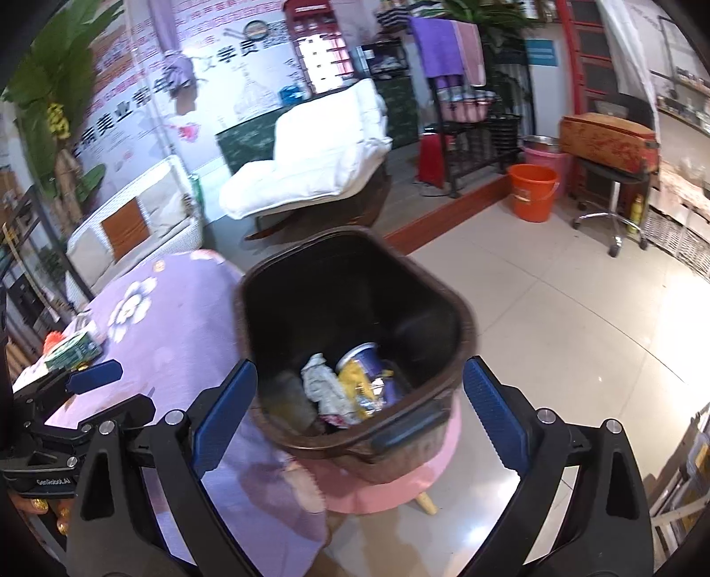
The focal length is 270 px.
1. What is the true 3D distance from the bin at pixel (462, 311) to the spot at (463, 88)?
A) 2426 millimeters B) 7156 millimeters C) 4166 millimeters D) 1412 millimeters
D
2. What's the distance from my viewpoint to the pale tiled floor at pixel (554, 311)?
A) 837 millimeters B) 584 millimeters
A
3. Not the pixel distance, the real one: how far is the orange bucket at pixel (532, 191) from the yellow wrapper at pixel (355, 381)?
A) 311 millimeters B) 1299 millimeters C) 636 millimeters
B
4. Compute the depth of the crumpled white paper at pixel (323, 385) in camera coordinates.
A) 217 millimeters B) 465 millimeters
B
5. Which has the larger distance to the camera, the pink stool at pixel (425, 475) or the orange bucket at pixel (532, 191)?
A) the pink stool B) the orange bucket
B
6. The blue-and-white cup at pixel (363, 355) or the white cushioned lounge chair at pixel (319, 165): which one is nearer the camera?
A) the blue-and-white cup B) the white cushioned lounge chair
A
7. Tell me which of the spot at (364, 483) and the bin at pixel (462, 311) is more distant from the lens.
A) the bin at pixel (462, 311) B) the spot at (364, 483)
B
